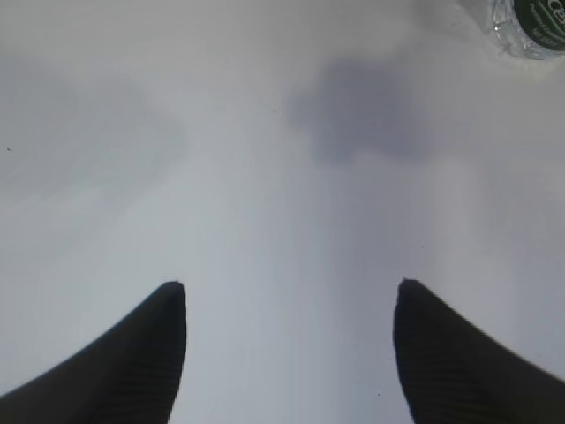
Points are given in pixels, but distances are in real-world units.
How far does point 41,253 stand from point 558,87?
1.136 ft

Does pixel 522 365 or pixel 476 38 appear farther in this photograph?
pixel 476 38

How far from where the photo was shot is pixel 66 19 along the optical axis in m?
0.27

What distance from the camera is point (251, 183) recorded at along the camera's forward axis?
0.28m

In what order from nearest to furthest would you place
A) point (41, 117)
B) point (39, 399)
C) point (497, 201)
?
1. point (39, 399)
2. point (41, 117)
3. point (497, 201)

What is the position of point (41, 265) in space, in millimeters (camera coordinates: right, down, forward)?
(-147, 41, 268)

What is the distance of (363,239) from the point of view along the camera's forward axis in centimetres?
28.2

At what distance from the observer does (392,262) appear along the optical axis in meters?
0.28

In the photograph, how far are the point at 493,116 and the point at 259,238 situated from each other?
0.17 metres

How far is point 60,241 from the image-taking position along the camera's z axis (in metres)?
0.27

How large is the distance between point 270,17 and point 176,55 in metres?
0.06

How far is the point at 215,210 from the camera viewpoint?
274 mm

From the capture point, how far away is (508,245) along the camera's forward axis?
11.38 inches

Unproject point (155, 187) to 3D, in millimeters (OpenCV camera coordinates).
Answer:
(-79, -6, 272)

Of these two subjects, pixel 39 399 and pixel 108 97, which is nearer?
pixel 39 399

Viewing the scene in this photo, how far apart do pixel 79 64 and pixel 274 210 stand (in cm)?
14.9

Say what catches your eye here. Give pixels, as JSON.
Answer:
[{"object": "water bottle", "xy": [530, 21]}]

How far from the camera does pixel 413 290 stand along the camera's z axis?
111 mm
